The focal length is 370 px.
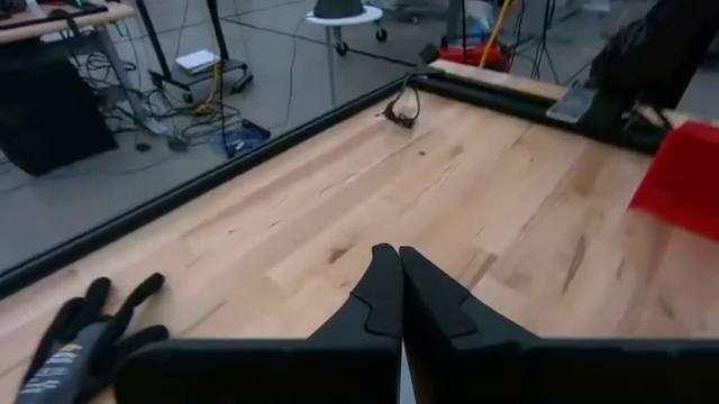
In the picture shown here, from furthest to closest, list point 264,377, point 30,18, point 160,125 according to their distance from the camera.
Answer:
point 160,125 → point 30,18 → point 264,377

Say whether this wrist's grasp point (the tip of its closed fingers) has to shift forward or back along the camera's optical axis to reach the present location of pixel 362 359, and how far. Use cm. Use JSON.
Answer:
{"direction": "back", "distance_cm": 7.5}

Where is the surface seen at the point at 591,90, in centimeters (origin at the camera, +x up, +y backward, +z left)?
(21.4, -66.7, -42.3)

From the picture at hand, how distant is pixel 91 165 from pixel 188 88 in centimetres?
91.7

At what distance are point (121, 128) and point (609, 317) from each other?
2879mm

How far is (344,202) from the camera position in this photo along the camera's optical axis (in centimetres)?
48.2

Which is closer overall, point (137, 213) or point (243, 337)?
point (243, 337)

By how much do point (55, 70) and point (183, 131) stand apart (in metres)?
0.699

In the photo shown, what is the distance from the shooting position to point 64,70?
2002mm

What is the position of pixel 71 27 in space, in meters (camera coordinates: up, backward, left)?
(0.870, -1.751, 1.416)

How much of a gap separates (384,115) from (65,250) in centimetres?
50.4

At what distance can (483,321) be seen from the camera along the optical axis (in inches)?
2.52

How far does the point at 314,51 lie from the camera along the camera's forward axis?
3.551 m

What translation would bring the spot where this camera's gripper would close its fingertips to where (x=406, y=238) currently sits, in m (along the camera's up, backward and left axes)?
(-0.019, -0.317, -0.041)

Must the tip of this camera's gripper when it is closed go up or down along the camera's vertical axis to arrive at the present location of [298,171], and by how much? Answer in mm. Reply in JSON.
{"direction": "up", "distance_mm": 71}

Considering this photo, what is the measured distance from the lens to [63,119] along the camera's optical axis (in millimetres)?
2063

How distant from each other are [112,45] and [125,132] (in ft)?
1.770

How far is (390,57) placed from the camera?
3.326m

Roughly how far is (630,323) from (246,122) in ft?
7.722

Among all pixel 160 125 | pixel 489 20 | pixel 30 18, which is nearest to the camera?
pixel 30 18

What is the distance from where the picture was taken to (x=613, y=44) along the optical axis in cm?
48.9

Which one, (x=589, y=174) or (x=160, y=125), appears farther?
(x=160, y=125)

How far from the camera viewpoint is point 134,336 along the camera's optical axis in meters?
0.327

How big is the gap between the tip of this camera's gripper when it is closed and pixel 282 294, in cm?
28.8

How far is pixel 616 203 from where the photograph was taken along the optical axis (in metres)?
0.455

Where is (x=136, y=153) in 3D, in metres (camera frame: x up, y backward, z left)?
(0.322, -2.194, 1.374)
